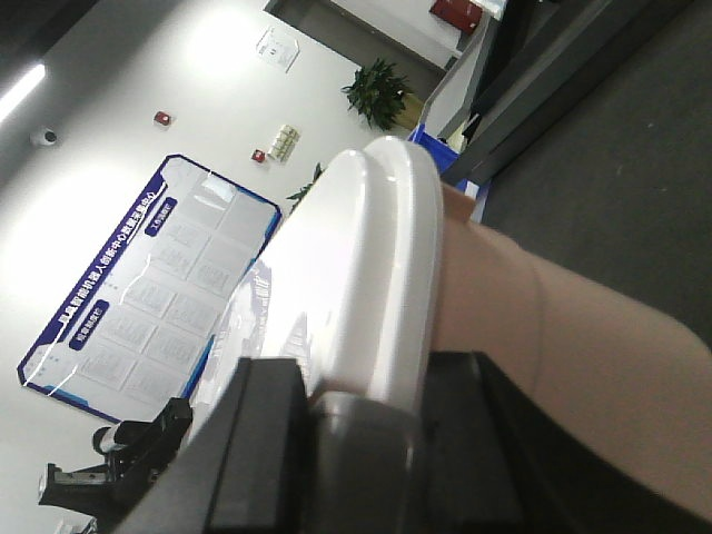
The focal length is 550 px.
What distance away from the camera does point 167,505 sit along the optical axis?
74 mm

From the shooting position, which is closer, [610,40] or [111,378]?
[610,40]

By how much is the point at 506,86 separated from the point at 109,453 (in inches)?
42.80

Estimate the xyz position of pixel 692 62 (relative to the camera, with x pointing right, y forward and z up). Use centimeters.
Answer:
(37.8, 62.3, 20.9)

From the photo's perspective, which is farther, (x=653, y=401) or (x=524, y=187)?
(x=524, y=187)

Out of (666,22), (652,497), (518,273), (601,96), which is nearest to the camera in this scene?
(652,497)

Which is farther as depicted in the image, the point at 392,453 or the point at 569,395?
the point at 569,395

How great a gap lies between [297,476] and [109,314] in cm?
360.4

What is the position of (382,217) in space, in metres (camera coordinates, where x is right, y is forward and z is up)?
(0.007, 0.134, 0.008)

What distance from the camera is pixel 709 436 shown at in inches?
7.29

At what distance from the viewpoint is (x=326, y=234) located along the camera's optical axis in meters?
0.163

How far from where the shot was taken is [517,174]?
963 mm

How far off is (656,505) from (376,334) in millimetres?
55

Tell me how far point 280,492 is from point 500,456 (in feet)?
0.101

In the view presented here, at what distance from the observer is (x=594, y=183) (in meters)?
0.701

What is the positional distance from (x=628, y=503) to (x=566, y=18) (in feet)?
3.885

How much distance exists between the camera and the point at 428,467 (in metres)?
0.091

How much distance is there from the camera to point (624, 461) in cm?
17.4

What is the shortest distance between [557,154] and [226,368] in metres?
0.746

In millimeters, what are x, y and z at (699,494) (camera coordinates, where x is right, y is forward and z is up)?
(113, 182, -81)

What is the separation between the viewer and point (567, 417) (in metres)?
0.168

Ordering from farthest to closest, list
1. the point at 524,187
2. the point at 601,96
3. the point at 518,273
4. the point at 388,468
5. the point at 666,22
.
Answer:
the point at 524,187 > the point at 601,96 > the point at 666,22 > the point at 518,273 > the point at 388,468

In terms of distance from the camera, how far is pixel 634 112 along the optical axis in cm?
68.8
